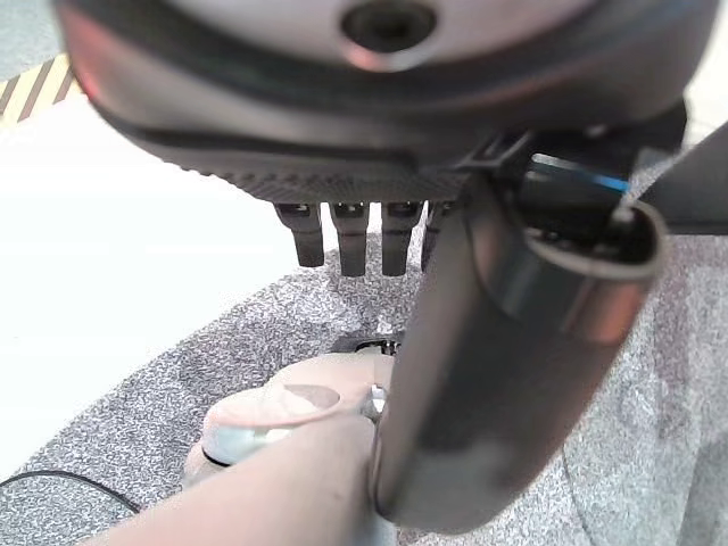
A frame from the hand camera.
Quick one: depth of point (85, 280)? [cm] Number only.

45.6

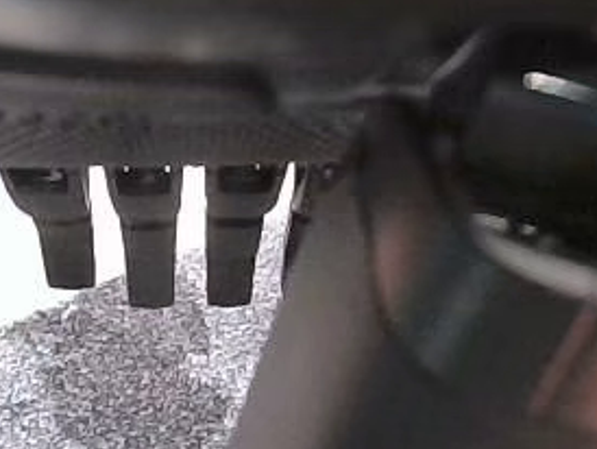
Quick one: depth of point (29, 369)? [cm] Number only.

43.4

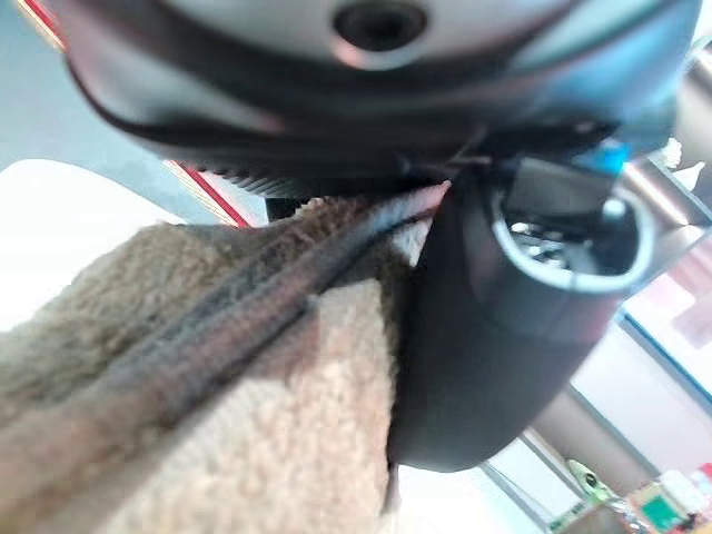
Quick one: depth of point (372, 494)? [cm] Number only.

5.9

